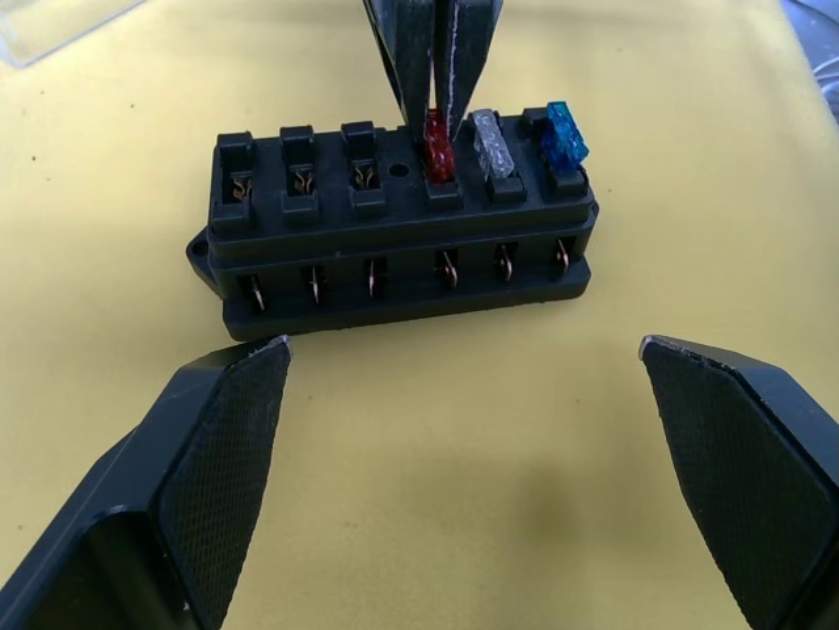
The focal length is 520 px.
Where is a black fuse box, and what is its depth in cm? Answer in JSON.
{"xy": [331, 232], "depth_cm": 11.7}
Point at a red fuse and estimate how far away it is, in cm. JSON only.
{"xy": [438, 147], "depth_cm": 12.1}
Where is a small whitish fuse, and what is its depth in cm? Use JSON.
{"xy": [490, 145], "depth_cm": 12.4}
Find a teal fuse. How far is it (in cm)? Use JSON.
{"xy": [564, 145], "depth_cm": 12.1}
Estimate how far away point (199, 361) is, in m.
0.078
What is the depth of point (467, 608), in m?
0.102
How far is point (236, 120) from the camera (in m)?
0.179
